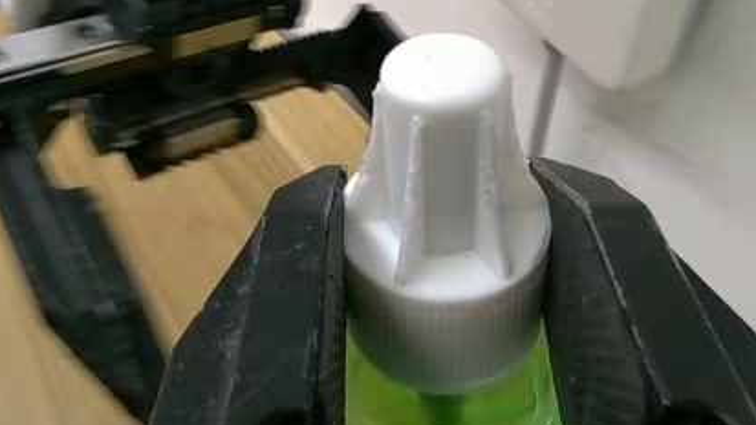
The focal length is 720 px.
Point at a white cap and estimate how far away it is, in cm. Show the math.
Position in the image: (447, 224)
Edges: (447, 35), (447, 392)
Apparent span = 392 - 35 = 357 px
Actual span ~ 4.3 cm
Depth = focal length * actual span / apparent span = 720 * 4.3 / 357 = 8.7 cm
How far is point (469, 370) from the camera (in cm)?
8.5
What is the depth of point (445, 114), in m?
0.075
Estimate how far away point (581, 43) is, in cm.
23.4
